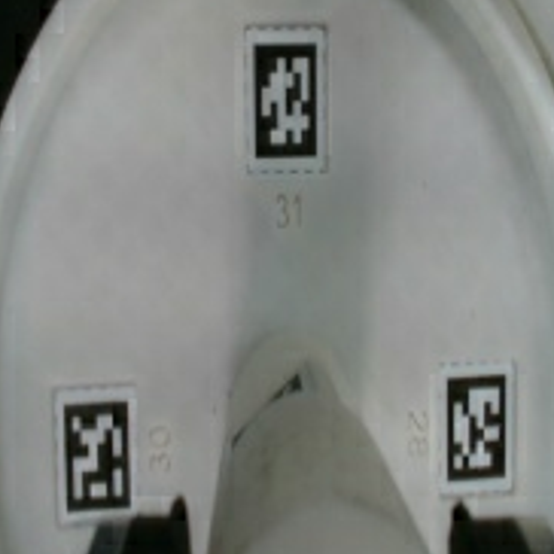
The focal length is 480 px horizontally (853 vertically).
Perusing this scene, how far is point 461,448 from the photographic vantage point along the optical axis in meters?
0.161

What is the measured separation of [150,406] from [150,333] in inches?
0.53

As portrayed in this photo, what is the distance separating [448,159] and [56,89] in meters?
0.123

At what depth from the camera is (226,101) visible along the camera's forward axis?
6.03 inches

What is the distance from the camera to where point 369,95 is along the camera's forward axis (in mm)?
155

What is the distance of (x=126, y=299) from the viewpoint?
0.154m

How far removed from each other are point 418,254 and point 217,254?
0.216 feet

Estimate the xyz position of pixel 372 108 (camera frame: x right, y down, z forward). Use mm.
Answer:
(31, -31, 155)

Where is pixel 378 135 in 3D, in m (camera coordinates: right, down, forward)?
(0.033, -0.026, 0.156)

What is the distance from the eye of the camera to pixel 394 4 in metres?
0.153

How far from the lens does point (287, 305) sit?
15.7 centimetres

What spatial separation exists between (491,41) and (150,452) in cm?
13.0

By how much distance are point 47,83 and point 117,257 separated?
0.112 ft

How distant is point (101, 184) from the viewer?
152mm

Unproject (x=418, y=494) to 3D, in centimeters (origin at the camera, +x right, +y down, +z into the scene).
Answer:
(4.8, 4.1, 16.1)

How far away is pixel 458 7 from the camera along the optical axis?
150 mm

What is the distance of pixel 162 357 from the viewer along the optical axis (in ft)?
0.509
